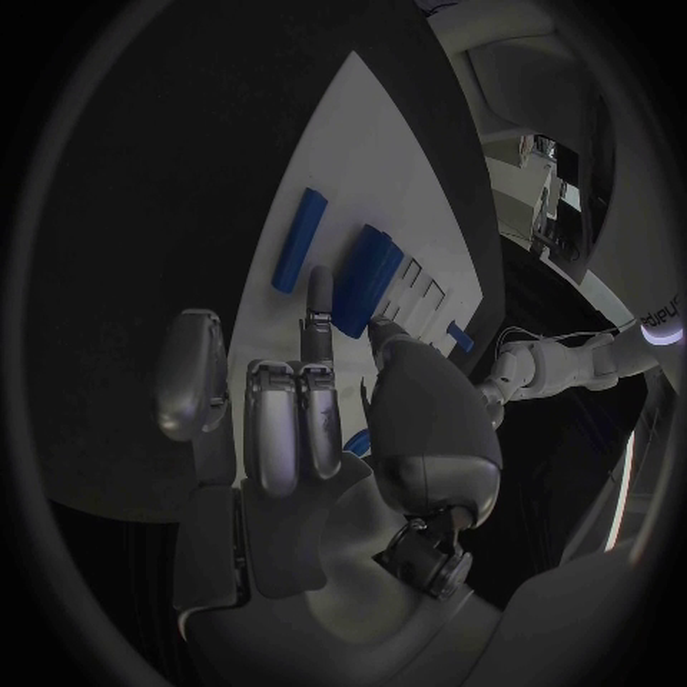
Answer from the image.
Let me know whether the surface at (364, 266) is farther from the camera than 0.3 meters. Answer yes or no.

No.

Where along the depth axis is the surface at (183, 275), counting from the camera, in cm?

8.9 centimeters.

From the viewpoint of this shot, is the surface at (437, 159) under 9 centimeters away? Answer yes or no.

No.

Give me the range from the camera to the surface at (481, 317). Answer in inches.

14.9 inches.

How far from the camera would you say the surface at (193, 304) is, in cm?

10.0 centimeters.

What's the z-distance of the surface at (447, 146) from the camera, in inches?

5.0 inches.

